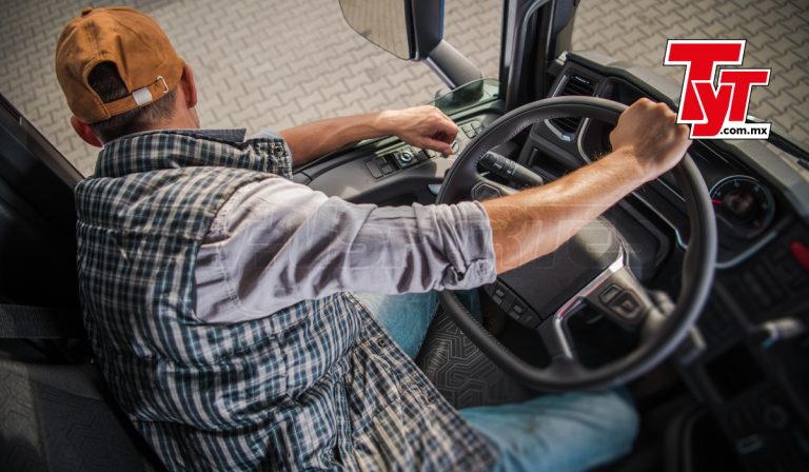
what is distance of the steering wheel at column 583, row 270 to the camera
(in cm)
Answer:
Around 88.1 cm.
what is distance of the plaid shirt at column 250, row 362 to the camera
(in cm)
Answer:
Around 78.8 cm.
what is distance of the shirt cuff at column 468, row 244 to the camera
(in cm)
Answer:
Around 71.0 cm.
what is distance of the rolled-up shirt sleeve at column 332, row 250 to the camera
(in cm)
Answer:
Around 69.4 cm.
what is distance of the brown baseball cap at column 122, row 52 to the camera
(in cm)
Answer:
Around 85.1 cm.
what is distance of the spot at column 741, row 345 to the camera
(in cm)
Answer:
Around 57.7 cm.
